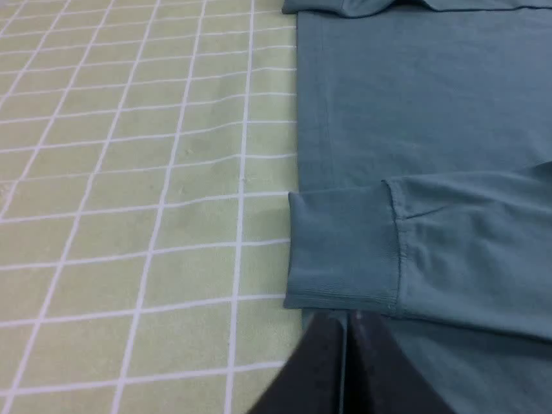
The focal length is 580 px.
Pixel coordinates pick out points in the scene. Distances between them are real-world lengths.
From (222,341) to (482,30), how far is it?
0.357 metres

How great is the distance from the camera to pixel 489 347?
0.826ft

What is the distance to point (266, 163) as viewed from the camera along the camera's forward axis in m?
0.375

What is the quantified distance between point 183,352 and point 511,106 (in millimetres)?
273

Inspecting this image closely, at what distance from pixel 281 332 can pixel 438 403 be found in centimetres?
19.8

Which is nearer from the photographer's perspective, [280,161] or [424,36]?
[280,161]

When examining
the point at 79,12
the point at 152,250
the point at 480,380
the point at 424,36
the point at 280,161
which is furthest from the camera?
the point at 79,12

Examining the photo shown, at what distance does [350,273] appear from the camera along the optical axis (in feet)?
0.969

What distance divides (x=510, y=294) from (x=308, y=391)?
0.713 ft

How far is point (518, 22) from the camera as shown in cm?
48.4

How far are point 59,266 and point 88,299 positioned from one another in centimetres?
3.4

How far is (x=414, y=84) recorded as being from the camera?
1.401ft

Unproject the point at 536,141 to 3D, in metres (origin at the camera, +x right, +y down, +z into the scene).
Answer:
(0.165, -0.042, 0.358)

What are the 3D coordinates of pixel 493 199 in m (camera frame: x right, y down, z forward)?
(0.124, -0.004, 0.323)

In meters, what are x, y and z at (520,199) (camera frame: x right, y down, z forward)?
(0.139, -0.004, 0.321)

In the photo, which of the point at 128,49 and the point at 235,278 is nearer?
the point at 235,278

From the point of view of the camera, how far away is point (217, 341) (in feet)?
0.903

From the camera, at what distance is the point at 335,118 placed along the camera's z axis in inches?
15.99

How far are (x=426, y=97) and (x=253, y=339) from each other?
232 mm

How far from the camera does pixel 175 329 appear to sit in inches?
11.21

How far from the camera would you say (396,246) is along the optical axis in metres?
0.305

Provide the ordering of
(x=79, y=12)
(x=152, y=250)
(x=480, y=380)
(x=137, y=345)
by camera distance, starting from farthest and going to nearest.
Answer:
1. (x=79, y=12)
2. (x=152, y=250)
3. (x=137, y=345)
4. (x=480, y=380)

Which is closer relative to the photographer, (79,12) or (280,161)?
(280,161)
